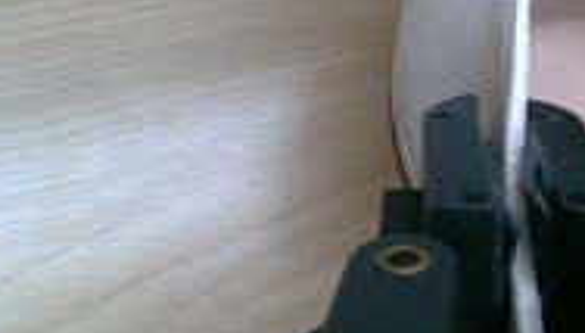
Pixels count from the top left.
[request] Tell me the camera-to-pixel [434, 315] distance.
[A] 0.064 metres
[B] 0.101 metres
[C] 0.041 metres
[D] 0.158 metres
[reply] [A]
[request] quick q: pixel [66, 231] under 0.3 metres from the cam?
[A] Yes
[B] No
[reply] [A]
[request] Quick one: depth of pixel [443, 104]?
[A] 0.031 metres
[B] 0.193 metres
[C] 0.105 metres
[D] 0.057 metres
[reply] [C]
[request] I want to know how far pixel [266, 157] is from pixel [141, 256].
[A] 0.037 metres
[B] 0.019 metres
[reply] [A]
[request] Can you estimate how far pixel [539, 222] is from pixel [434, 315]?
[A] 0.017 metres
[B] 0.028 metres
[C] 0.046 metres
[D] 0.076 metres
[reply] [B]
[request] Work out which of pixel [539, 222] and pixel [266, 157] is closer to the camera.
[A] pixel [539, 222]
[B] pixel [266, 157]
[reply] [A]
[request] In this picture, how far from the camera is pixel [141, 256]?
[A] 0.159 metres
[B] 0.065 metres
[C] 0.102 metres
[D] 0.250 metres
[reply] [A]
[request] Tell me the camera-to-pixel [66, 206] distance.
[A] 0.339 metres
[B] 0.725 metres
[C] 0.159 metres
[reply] [C]
